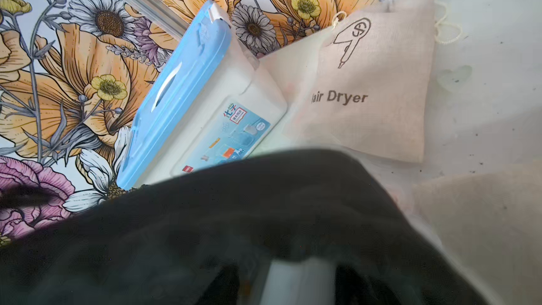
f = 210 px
[request] Is the blue-lidded plastic box at (194,93) to your left, gripper-wise?
[reply] Yes.
[request] In the eye-in-hand camera, how far vertically is the blue-lidded plastic box at (194,93) from the gripper's approach line?
[reply] 19 mm up.
